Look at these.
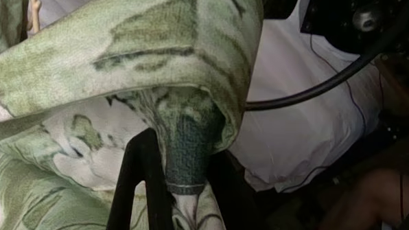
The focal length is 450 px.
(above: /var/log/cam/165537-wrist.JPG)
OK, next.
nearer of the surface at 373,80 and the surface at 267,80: the surface at 267,80
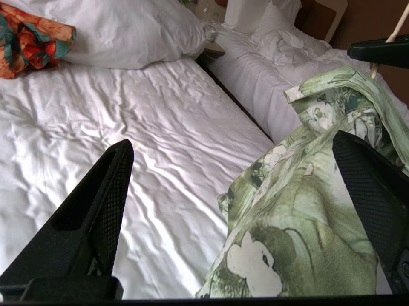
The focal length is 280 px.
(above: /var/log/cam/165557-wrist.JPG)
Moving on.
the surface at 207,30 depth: 1.89m
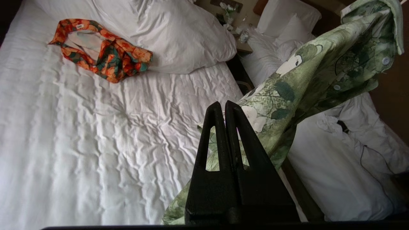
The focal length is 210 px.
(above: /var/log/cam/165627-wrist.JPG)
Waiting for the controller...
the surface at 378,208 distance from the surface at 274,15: 1.84m
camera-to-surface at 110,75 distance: 0.93m
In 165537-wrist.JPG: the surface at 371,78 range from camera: 1.48m
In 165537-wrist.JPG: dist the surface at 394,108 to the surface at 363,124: 0.13m
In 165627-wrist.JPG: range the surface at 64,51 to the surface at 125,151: 0.57m
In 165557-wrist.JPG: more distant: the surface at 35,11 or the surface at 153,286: the surface at 35,11
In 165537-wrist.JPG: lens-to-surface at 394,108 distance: 1.43m
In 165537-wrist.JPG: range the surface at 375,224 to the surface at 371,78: 0.45m
